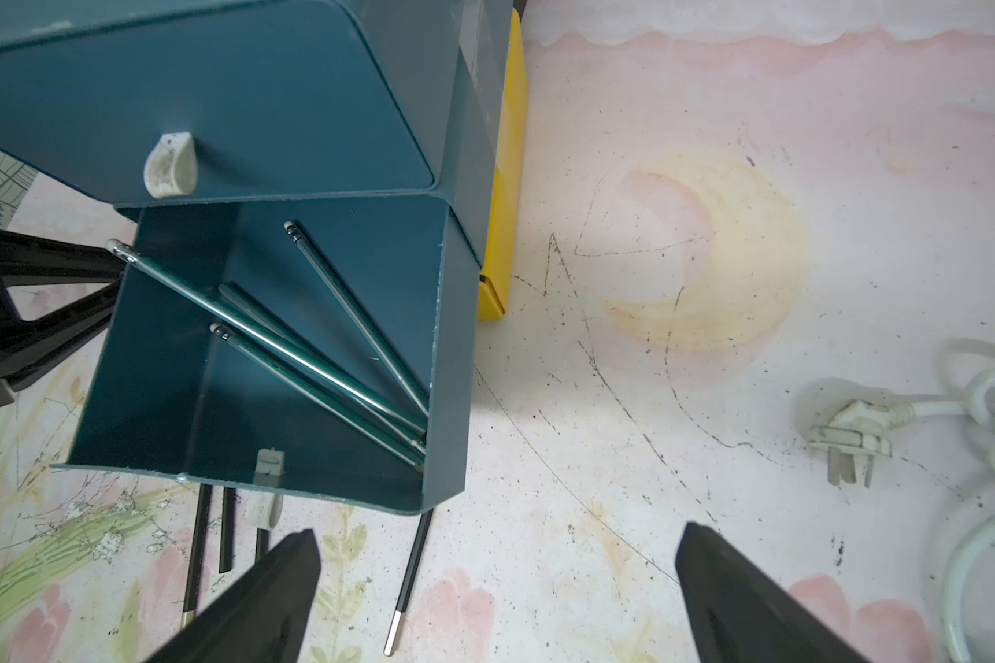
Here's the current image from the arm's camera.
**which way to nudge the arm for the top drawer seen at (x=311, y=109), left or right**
Left.

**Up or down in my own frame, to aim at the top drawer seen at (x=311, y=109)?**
Up.

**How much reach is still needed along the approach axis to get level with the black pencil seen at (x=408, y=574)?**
10.2 cm.

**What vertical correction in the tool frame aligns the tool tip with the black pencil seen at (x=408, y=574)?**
16.6 cm down.

